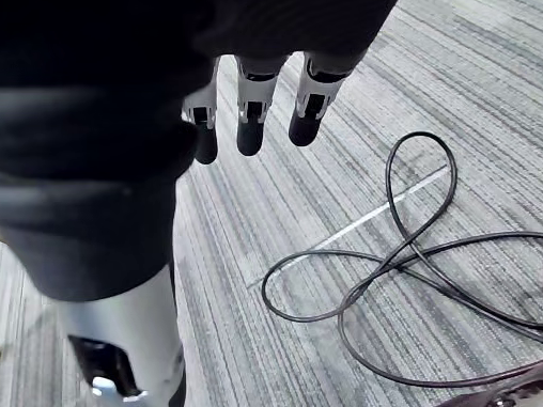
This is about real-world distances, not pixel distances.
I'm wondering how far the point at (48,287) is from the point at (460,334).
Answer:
It's about 407mm.
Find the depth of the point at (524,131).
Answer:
Approximately 413mm.
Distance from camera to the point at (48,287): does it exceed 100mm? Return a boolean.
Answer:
False
